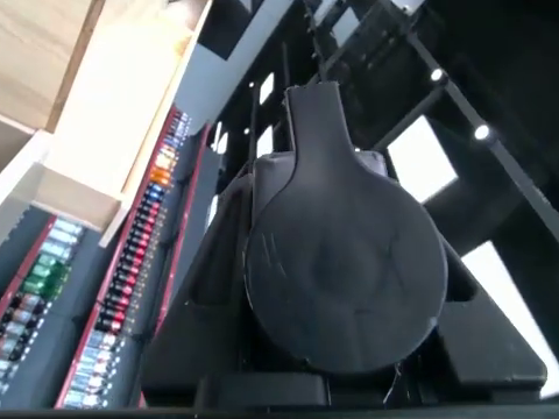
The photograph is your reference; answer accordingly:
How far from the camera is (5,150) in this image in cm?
67.5

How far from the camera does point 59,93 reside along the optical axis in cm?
62.5

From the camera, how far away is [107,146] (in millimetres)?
872

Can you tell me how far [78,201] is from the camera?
0.776m

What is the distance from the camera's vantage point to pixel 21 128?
64.6cm

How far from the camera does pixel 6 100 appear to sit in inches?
24.69

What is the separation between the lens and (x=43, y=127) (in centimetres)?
66.2

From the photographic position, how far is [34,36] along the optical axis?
567 mm
